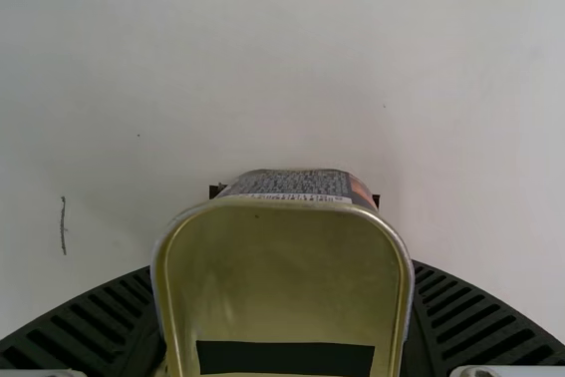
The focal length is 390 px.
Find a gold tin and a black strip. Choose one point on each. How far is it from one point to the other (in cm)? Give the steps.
Gold tin: pixel (302, 279), depth ~ 9.0 cm
Black strip: pixel (220, 356), depth ~ 9.5 cm
Difference across the image ~ 2.8 cm
Depth difference = 9.5 - 9.0 = 0.5 cm
Distance = sqrt(difference across the image**2 + depth difference**2) = sqrt(2.8**2 + 0.5**2) = 2.8 cm
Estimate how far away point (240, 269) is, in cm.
8.9
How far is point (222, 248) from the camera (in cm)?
8.7
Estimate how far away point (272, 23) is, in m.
0.117
